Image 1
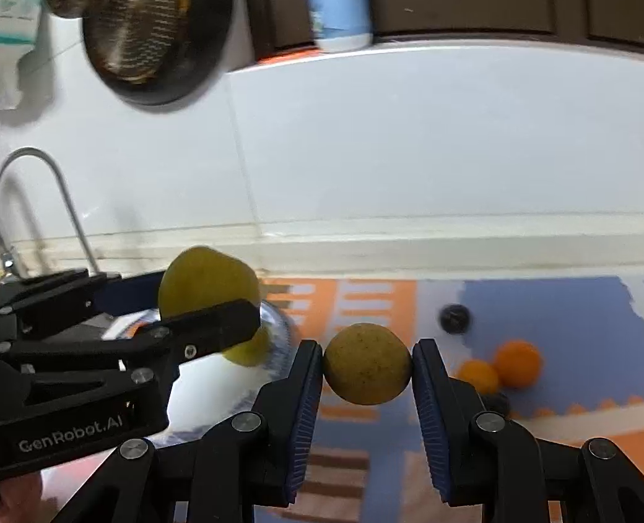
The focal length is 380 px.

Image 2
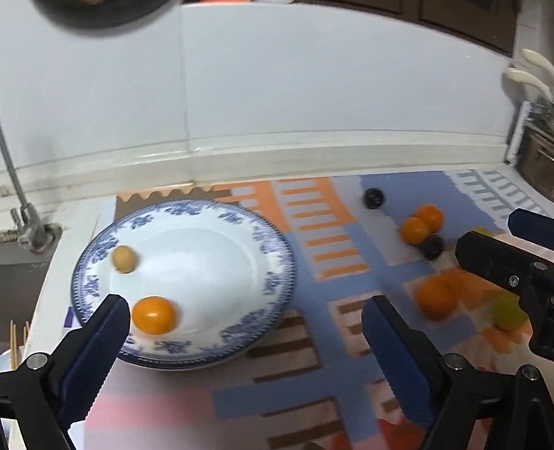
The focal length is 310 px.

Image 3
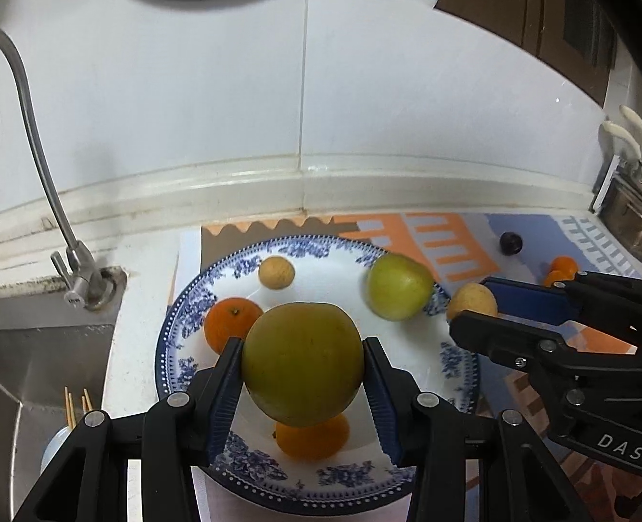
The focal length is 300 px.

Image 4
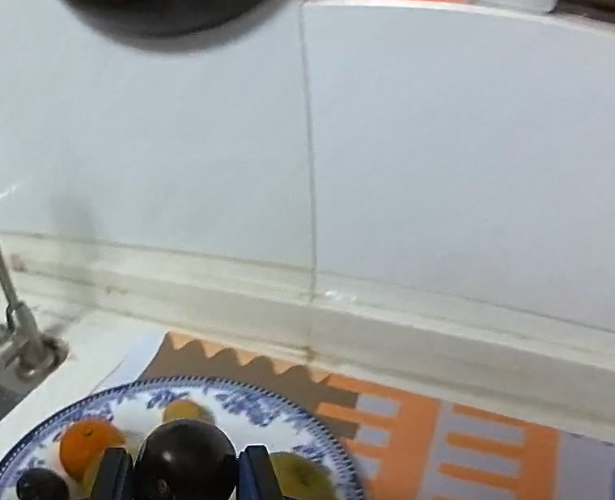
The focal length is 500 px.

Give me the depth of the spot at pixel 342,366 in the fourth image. 35.4 centimeters.
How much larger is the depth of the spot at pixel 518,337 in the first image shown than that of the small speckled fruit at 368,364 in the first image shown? 19.6 centimeters.
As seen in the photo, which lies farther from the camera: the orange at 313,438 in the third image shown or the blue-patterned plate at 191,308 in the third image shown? The blue-patterned plate.
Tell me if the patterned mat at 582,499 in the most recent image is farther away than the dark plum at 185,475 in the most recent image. Yes.
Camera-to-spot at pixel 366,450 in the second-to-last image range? 13.8 centimeters.
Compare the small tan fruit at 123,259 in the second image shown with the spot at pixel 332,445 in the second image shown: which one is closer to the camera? The spot at pixel 332,445 in the second image shown.
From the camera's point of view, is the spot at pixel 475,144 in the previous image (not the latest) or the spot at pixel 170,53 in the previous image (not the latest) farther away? The spot at pixel 475,144 in the previous image (not the latest).
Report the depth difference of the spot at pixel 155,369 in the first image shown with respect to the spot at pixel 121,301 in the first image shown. -6.0 centimeters.
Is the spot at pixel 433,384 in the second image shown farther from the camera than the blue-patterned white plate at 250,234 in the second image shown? No.
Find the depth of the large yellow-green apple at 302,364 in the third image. 8.9 centimeters.
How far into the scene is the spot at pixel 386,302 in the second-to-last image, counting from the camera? 19.6 centimeters.
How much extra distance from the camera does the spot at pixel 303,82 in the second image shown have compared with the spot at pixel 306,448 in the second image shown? 22.1 centimeters.
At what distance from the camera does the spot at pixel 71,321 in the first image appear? 15.4 centimeters.
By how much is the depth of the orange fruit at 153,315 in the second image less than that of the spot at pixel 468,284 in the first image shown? 16.5 centimeters.
